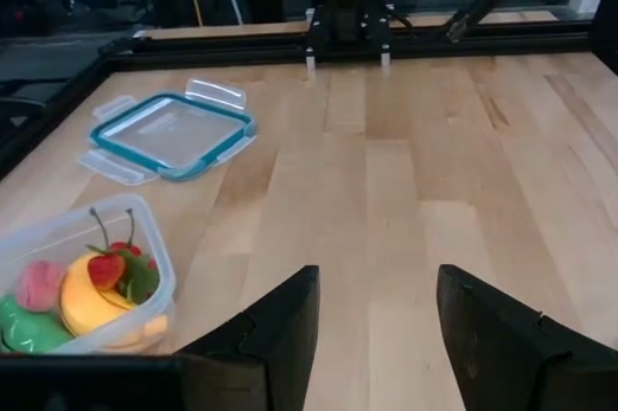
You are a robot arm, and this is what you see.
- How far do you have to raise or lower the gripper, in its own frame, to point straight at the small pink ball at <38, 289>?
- 7.0 centimetres down
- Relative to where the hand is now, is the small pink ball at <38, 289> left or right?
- Left
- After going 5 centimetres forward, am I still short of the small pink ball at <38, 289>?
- Yes
